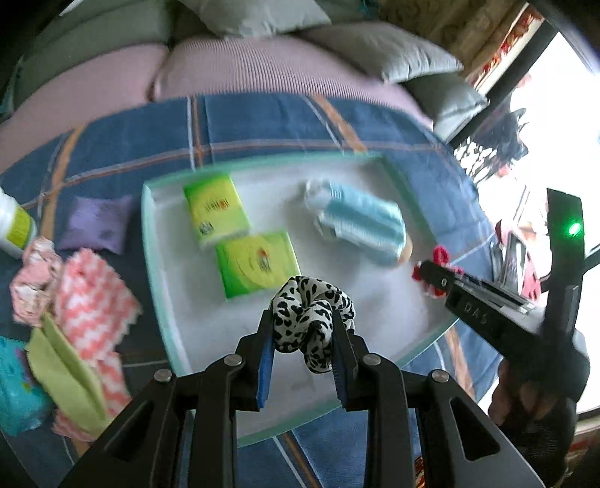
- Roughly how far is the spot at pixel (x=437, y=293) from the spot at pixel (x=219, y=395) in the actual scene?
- Looks like 19.0 centimeters.
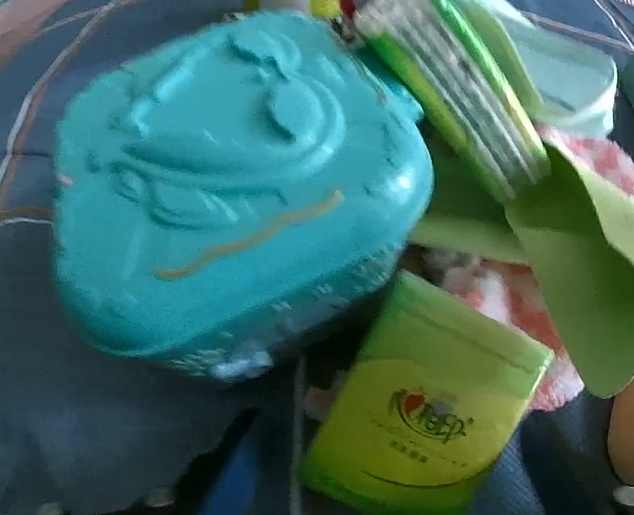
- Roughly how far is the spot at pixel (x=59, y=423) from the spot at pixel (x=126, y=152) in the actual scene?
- Looks like 11.2 centimeters.
